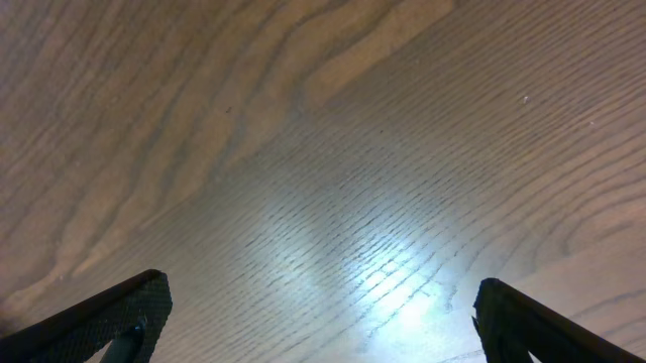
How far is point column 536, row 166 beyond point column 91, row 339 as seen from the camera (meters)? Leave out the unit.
0.132
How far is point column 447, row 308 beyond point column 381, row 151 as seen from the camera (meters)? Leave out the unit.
0.032
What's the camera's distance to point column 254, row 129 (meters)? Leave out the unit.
0.204
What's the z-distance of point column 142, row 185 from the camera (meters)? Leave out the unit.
0.222
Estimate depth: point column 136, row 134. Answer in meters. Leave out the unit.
0.210
